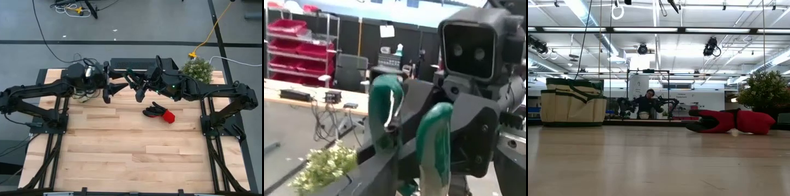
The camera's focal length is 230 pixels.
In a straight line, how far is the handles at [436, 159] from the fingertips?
Roughly 1.9 cm
